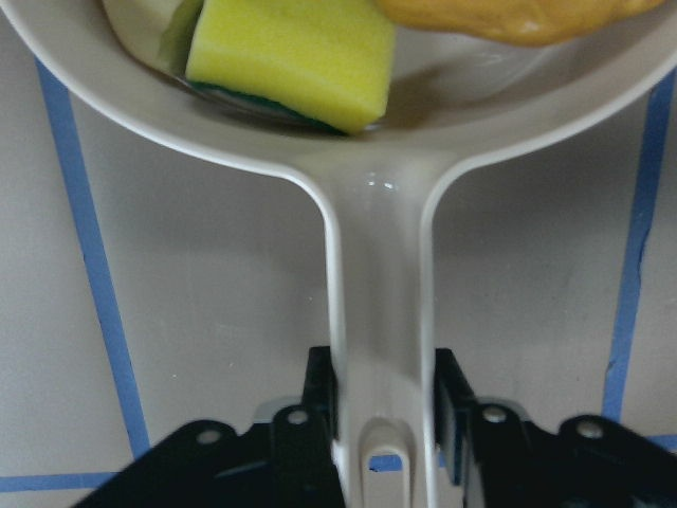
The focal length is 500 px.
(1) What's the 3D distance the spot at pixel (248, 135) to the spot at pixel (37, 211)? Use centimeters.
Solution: 10.5 cm
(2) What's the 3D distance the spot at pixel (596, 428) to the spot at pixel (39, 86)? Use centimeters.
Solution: 21.5 cm
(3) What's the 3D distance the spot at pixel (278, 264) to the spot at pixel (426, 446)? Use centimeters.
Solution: 10.2 cm
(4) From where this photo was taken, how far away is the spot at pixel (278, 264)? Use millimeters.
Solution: 216 mm
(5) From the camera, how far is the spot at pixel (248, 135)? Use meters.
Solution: 0.166 m
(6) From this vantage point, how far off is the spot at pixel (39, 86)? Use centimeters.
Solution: 18.9 cm
